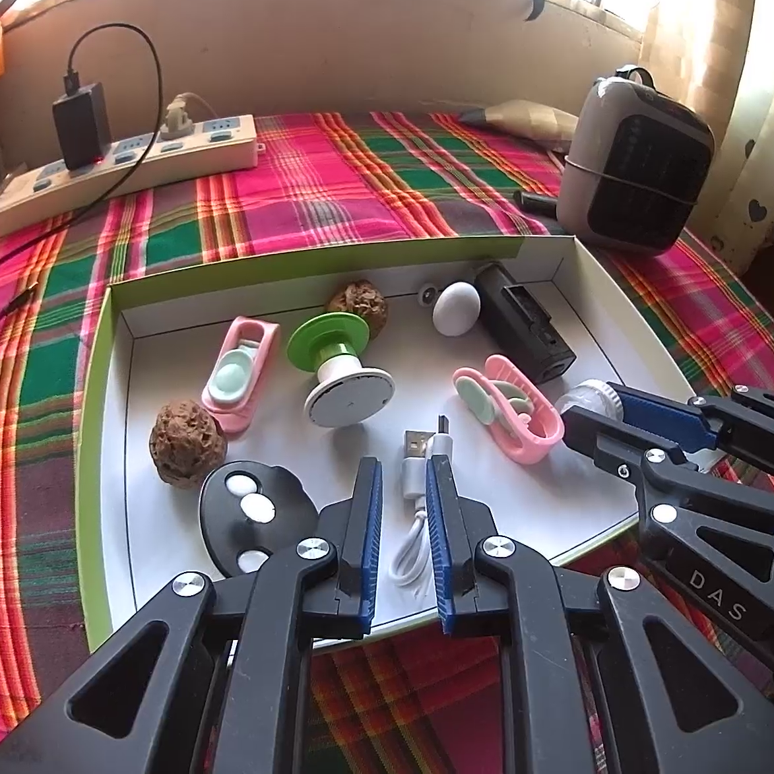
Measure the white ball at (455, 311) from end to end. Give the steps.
Physical size ≈ 2.6 cm
Opposite edges: (442, 334), (471, 285)
Size in the image = √((471 − 442)² + (334 − 285)²) = 57 px
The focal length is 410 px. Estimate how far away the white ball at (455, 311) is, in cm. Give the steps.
Depth = focal length × physical size ÷ size in the image = 410 × 2.6 ÷ 57 = 18.7 cm
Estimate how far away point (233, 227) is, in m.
0.224
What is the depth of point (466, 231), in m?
0.256
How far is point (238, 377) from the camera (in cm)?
13.5
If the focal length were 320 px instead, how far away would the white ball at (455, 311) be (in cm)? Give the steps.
Depth = focal length × physical size ÷ size in the image = 320 × 2.6 ÷ 57 = 14.6 cm
